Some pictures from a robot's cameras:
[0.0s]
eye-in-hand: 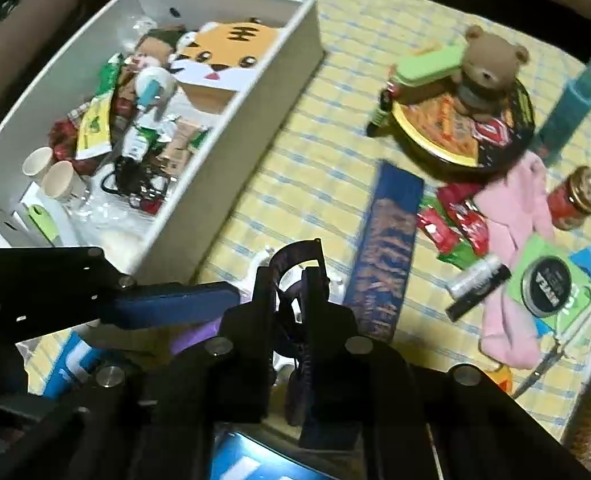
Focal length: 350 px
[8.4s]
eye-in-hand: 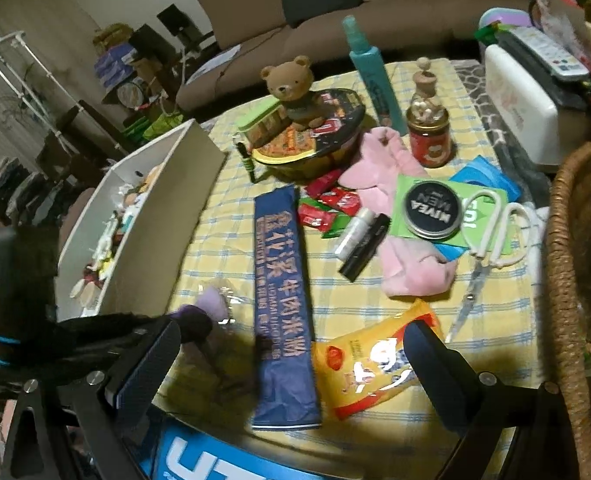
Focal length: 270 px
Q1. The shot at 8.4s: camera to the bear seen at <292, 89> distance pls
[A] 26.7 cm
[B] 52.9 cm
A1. [A] 26.7 cm

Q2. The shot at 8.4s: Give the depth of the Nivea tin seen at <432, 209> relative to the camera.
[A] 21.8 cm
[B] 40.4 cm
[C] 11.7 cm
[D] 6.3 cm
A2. [A] 21.8 cm

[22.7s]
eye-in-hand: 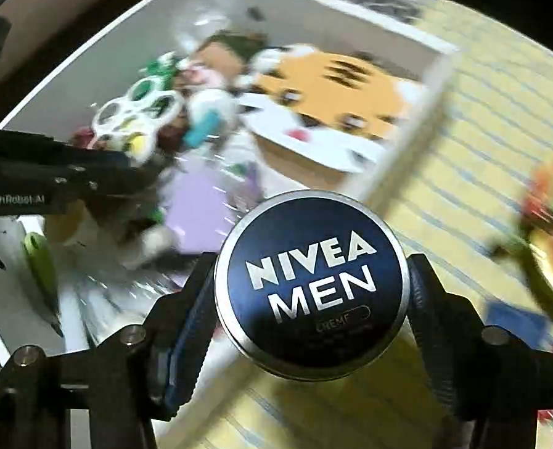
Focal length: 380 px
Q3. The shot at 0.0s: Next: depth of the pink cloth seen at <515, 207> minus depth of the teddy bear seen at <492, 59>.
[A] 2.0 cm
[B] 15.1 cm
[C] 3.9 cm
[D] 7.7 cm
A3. [D] 7.7 cm

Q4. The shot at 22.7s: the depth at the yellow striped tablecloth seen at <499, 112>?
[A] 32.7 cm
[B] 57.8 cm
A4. [A] 32.7 cm

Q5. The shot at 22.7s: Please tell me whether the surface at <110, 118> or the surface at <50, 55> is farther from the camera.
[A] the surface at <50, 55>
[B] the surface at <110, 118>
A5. [A] the surface at <50, 55>

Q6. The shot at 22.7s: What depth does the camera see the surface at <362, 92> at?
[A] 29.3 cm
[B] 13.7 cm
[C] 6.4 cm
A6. [A] 29.3 cm

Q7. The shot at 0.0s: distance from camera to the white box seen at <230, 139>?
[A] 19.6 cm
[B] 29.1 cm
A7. [B] 29.1 cm

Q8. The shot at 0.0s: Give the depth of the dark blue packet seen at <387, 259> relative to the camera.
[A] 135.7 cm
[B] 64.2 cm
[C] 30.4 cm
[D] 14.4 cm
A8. [C] 30.4 cm

